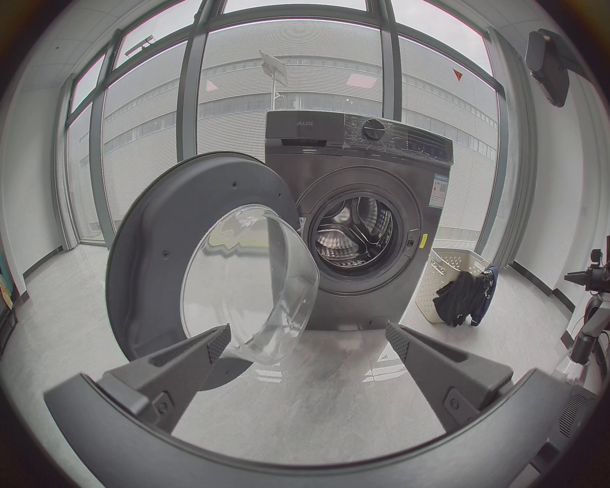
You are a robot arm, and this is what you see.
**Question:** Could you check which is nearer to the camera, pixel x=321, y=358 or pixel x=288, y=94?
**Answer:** Pixel x=321, y=358 is nearer the lens.

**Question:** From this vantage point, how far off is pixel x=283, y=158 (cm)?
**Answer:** Roughly 42.0 cm.

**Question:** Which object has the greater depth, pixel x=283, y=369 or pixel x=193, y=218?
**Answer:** Probably pixel x=283, y=369.

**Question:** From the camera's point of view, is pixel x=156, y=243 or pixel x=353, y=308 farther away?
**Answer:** Looks like pixel x=353, y=308.

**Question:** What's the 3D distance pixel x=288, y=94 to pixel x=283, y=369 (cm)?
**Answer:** It's about 156.3 cm.

